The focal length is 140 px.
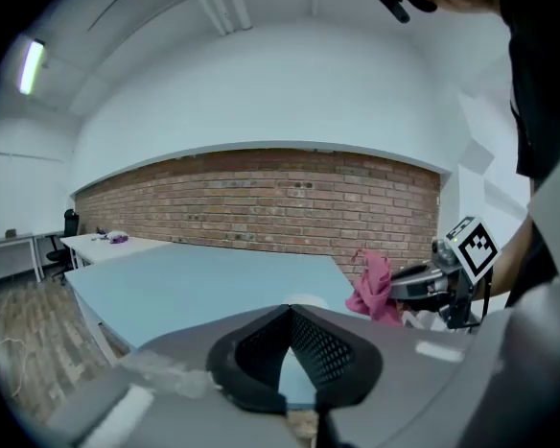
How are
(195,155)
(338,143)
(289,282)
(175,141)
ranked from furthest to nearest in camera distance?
(195,155), (175,141), (338,143), (289,282)

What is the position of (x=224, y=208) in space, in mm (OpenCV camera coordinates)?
(-368, -104, 935)

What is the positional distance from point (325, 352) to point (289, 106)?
1004 mm

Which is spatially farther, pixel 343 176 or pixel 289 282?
pixel 343 176

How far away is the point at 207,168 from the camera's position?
93.3cm

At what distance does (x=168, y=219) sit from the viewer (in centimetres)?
99.8

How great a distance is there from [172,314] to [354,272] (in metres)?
0.966

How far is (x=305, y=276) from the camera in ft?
1.838

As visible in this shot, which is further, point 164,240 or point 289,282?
point 164,240

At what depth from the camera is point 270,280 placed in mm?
522

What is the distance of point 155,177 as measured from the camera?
0.994 m

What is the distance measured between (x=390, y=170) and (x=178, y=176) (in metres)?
1.512

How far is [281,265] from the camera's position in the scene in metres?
0.683

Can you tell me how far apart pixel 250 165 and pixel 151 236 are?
3.466 ft

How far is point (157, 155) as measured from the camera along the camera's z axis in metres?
0.842

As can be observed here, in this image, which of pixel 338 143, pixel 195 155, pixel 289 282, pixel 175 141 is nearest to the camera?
pixel 289 282

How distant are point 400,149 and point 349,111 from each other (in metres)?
0.372

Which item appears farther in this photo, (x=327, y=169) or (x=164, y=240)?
(x=164, y=240)

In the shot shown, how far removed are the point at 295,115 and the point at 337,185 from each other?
1.569 feet

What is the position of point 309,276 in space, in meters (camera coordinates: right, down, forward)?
(0.119, 0.216, 0.561)

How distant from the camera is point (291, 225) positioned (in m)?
0.892

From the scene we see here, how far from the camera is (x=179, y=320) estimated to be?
25.9cm

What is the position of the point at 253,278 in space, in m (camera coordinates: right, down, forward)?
(-0.102, 0.209, 0.527)
